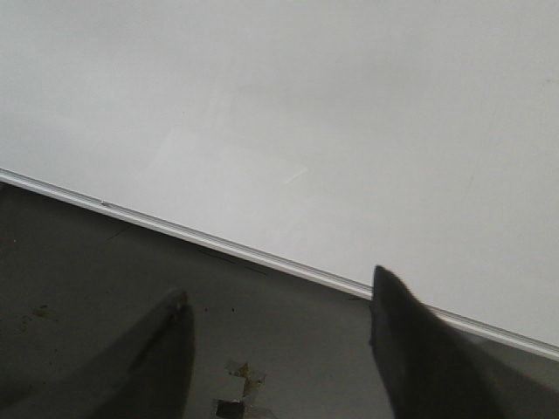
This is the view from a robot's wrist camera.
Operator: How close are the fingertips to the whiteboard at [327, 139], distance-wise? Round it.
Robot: Roughly 11 inches.
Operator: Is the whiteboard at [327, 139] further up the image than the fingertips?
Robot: Yes.
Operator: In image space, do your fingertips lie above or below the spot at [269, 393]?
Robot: Above.
